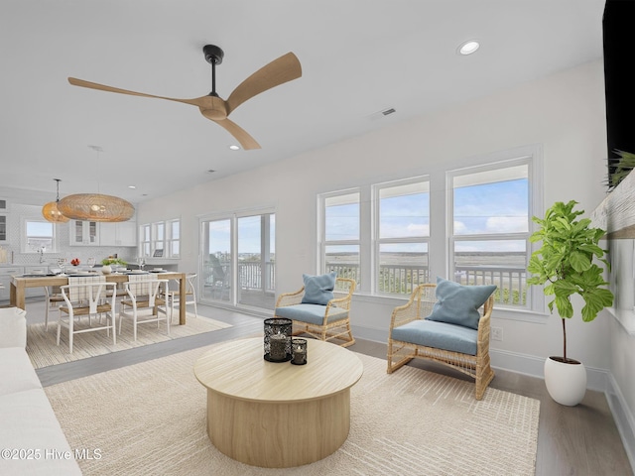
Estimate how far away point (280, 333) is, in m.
2.16
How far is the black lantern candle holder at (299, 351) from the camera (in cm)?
209.0
